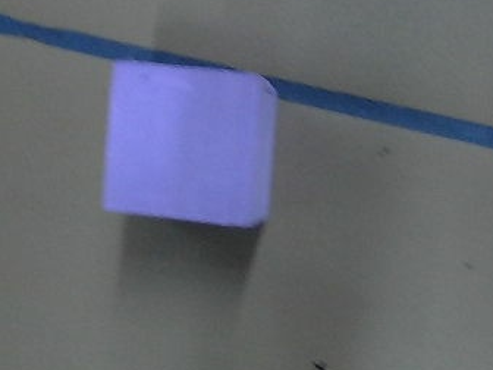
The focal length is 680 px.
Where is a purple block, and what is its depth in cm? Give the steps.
Position in the image: (190, 129)
Edge pixels: (183, 218), (196, 68)
Apparent span = √((196 - 183)² + (218 - 68)²) = 151 px
Actual span ≈ 6.0 cm
Distance from the camera = focal length × actual span / apparent span = 680 × 6.0 / 151 = 27.0 cm
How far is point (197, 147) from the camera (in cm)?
26.7
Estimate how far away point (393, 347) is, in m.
0.316
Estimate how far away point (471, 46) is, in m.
0.314
